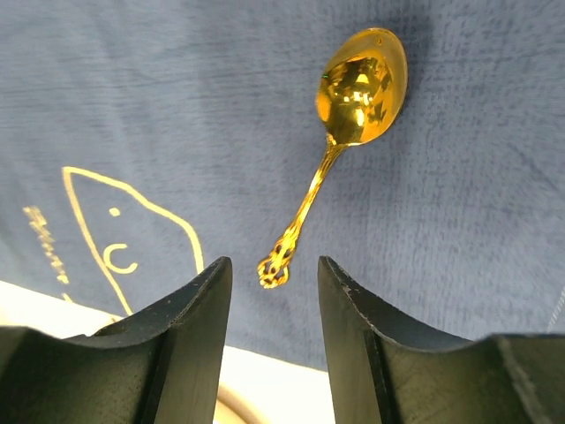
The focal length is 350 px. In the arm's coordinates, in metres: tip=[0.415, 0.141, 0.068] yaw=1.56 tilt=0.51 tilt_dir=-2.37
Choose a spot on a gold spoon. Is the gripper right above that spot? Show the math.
Gold spoon: at (362, 92)
Spot straight below the gripper: (306, 213)
Gap right in the picture ≈ 0.025 m
Gap up in the picture ≈ 0.068 m
Picture right, in the arm's axes = (cos(yaw), sin(yaw)) = (cos(1.56), sin(1.56)) = (0.011, 1.000)
Picture up, in the arm's axes = (-sin(yaw), cos(yaw)) = (-1.000, 0.011)
Move = gap right × picture right + gap up × picture up = 0.025 × (0.011, 1.000) + 0.068 × (-1.000, 0.011) = (-0.068, 0.026) m
Target = tip + move = (0.415, 0.141) + (-0.068, 0.026) = (0.347, 0.167) m
Distance to move = √((-0.068)² + 0.026²) = 0.073 m
Lined up (within 0.02 m)? 0.073 ≥ 0.02, so no
